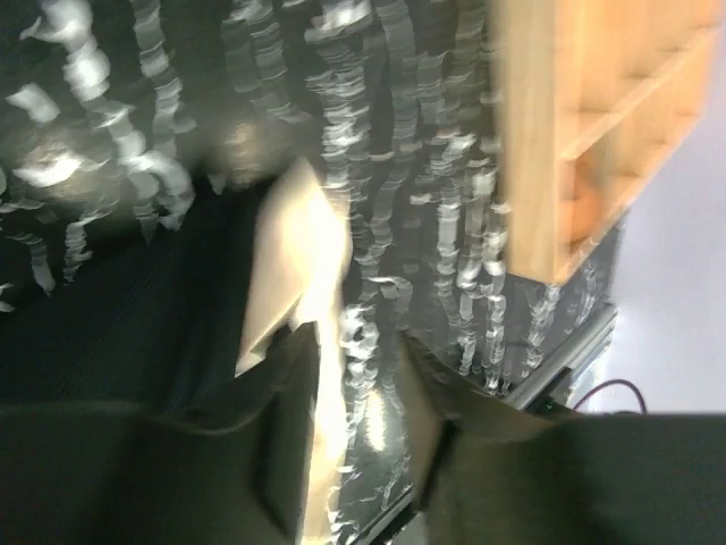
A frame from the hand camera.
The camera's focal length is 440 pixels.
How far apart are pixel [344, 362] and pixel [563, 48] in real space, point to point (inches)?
Roughly 9.9 in.
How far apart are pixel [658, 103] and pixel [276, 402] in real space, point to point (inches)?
Roughly 25.3 in.
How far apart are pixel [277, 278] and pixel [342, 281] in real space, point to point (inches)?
Roughly 3.1 in.
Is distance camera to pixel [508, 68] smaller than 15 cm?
No.
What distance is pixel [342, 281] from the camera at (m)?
Roughly 0.265 m.
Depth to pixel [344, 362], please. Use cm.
Roughly 28.3 cm.
